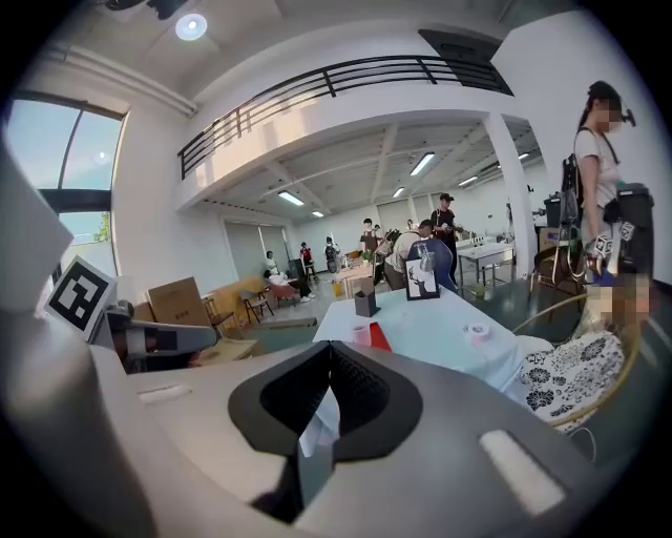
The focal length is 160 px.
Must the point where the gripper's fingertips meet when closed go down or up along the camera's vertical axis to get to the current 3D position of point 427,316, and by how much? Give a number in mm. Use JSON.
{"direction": "down", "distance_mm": 139}

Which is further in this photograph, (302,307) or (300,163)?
(302,307)

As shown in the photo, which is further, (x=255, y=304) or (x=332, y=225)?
(x=332, y=225)

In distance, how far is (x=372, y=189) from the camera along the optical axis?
4531mm

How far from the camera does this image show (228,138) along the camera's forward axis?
1871 mm

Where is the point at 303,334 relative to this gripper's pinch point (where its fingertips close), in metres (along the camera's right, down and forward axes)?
(-0.396, 0.873, 1.873)

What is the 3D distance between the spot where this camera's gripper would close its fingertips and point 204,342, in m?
0.156

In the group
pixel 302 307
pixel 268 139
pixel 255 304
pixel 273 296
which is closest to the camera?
pixel 268 139

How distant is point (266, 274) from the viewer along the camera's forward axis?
4206 millimetres

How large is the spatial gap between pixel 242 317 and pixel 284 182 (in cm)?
309.9

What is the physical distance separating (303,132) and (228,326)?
3.331m

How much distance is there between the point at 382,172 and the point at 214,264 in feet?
14.125

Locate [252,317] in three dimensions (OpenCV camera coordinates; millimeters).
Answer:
(-1871, 1214, 3293)

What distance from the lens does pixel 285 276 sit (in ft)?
13.471

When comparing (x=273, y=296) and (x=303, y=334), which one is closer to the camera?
(x=303, y=334)

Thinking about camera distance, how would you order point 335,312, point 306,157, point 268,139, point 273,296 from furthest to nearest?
1. point 273,296
2. point 306,157
3. point 268,139
4. point 335,312

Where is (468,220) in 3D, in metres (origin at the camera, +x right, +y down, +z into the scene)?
(4.068, -1.352, 3.860)

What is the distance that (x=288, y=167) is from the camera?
2.607 metres

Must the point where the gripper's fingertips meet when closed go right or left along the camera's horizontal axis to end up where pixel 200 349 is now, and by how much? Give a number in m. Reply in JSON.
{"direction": "left", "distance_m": 0.148}

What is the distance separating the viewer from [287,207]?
475.2cm

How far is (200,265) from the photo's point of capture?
256.1cm

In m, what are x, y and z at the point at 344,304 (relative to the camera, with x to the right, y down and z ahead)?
(0.059, 0.221, 0.869)

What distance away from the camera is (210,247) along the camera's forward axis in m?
2.855

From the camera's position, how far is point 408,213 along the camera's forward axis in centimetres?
447.3

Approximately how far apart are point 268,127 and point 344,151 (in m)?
1.395

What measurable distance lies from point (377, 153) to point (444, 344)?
11.177 ft

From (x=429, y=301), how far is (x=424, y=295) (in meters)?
0.037
